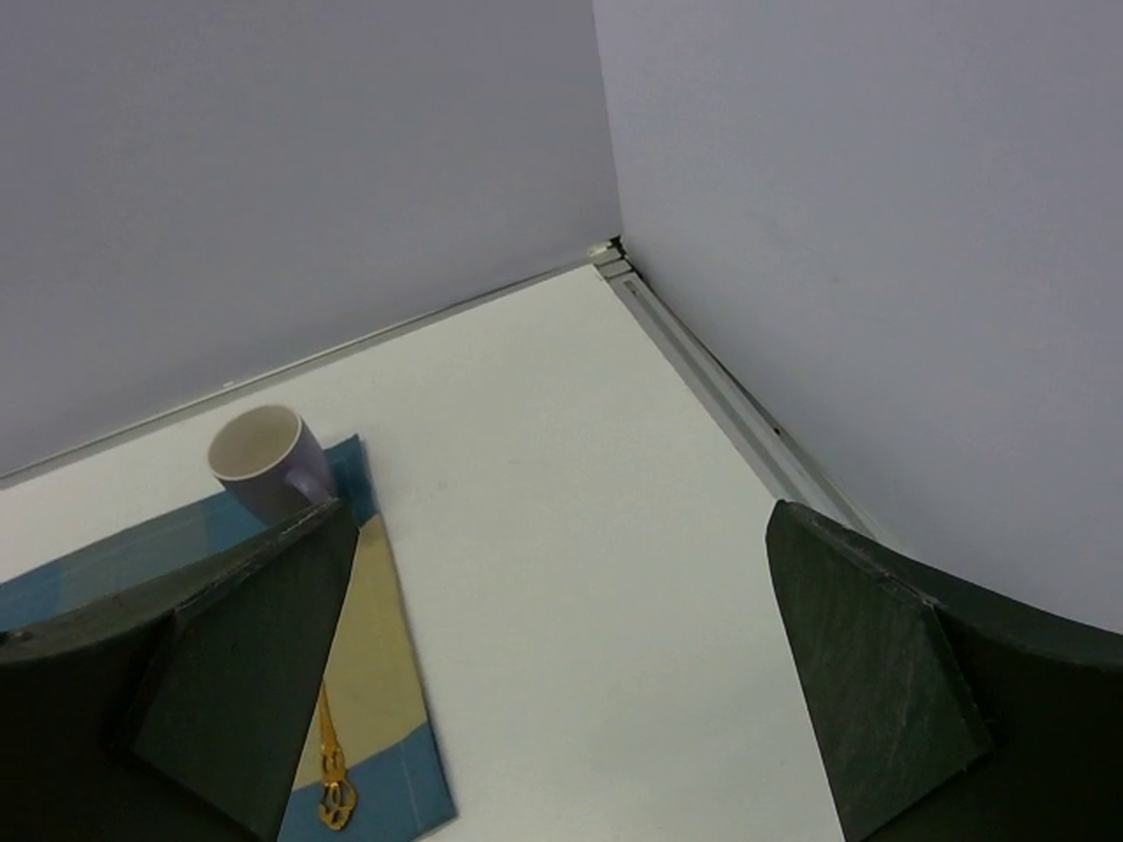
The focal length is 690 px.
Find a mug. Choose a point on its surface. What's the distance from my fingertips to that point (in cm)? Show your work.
Where the fingertips would meet: at (555, 515), depth: about 14.9 cm
Mug: at (267, 456), depth: about 57.7 cm
Ahead = object depth - fingertip depth = 57.7 - 14.9 = 42.8 cm
Right of the fingertips: about -24.1 cm
Down from the fingertips: about 1.1 cm
Total distance = sqrt(ahead^2 + right^2 + down^2) = sqrt(42.8^2 + (-24.1)^2 + 1.1^2) = 49.1 cm
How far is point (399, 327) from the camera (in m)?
0.807
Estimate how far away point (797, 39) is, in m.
0.407
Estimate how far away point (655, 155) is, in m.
0.663
